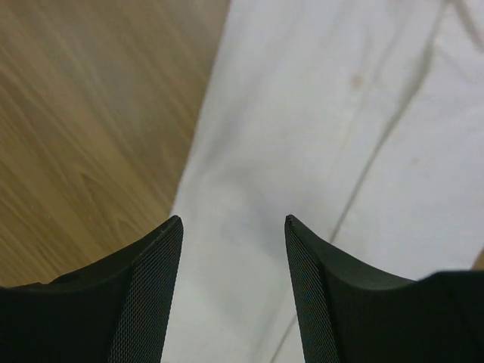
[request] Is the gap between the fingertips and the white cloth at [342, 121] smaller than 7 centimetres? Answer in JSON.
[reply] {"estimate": false}
